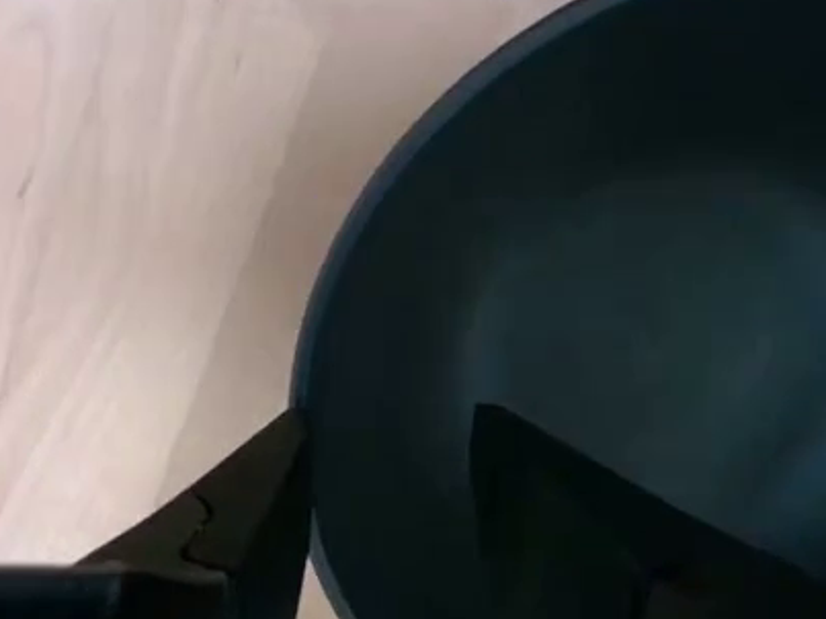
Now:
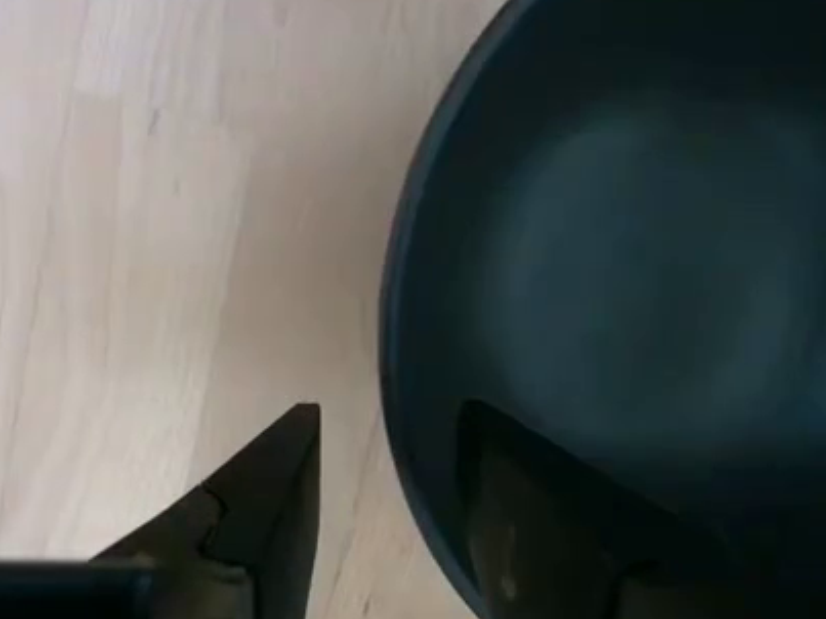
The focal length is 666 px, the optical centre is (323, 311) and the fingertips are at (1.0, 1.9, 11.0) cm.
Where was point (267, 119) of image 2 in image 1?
[345, 6]
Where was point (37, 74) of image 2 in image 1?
out of view
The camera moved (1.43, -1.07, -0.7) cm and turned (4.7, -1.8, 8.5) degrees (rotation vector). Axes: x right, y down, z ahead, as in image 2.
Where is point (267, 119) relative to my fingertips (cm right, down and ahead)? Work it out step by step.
Same point in image 1: (345, 6)
Lens distortion: small
Without the rotation = (345, 6) rotated by (-4.7, 1.8, -8.5) degrees = (325, 68)
Disparity in x = 325 - 267 = 58 px
Pixels from centre = 325 - 323 = 2 px
Depth = (focal length · move right - pixels from centre · move ahead) / disparity = (666 · 1.43 - 2 · (-0.7)) / 58 = (952.38 - (-1.4)) / 58 = 953.78 / 58 = 16.4 cm
Right of the camera = (x - centre x) · depth / focal length = (267 - 323) · 16.4 / 666 = -1.4 cm
Down from the camera = (y - centre y) · depth / focal length = (119 - 311) · 16.4 / 666 = -4.7 cm
From the fingertips = (right, down, depth) - fingertips = (-1.4, -4.7, 16.4) - (1.0, 1.9, 11.0) = (-2.4, -6.6, 5.4) cm
Between the fingers? no
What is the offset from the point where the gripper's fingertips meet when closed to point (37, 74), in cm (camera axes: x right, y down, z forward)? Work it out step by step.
Same point in image 1: out of view, so can't triangulate
Depth ≈ 16.1 cm
Right of the camera = (x - centre x) · depth / focal length = (37 - 323) · 16.1 / 666 = -6.9 cm
Down from the camera = (y - centre y) · depth / focal length = (74 - 311) · 16.1 / 666 = -5.7 cm
From the fingertips = (right, down, depth) - fingertips = (-6.9, -5.7, 16.1) - (1.0, 1.9, 11.0) = (-7.9, -7.6, 5.1) cm
Between the fingers? no
